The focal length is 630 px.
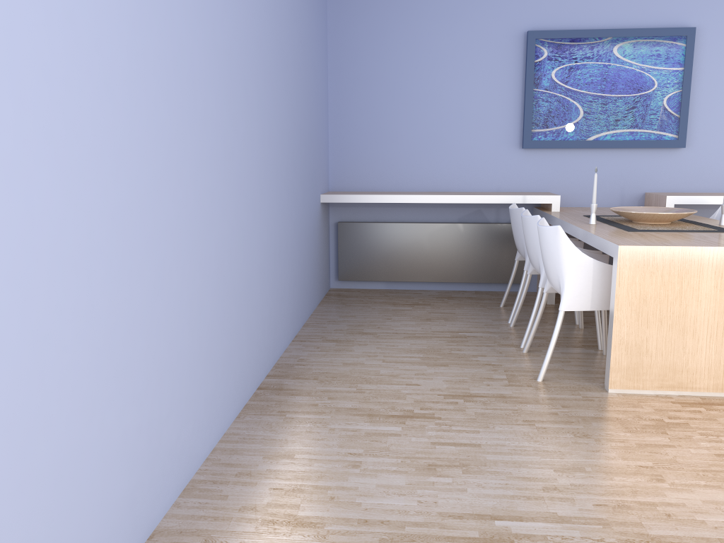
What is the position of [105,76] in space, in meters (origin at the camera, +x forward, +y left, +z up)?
(1.59, 0.65, 0.49)

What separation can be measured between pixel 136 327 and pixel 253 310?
48.6 inches

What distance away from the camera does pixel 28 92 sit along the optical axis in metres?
1.28

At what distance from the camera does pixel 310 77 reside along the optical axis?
14.3 ft

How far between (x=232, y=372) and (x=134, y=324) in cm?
97

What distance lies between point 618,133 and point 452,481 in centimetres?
373

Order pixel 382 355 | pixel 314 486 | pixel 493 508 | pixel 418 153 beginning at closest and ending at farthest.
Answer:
1. pixel 493 508
2. pixel 314 486
3. pixel 382 355
4. pixel 418 153

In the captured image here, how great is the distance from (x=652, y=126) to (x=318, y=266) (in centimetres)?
284

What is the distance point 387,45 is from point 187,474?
394 cm

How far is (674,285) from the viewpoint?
291 centimetres

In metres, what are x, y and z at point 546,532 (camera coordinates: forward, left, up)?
(1.90, -0.56, -0.79)

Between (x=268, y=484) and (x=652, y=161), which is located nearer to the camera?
(x=268, y=484)

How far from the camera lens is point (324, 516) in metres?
1.99

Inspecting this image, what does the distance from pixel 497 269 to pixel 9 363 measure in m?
4.40

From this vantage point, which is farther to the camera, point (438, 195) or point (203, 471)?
point (438, 195)

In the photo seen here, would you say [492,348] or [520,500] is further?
[492,348]

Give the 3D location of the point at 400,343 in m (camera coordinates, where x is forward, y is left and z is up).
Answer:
(3.85, -0.24, -0.44)

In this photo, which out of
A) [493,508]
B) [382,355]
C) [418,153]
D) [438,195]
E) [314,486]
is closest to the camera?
[493,508]

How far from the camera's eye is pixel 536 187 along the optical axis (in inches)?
203

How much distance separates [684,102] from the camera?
4.87 metres

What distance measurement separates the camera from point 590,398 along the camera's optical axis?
117 inches

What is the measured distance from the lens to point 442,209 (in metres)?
5.27

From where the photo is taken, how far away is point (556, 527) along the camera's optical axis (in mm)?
1930
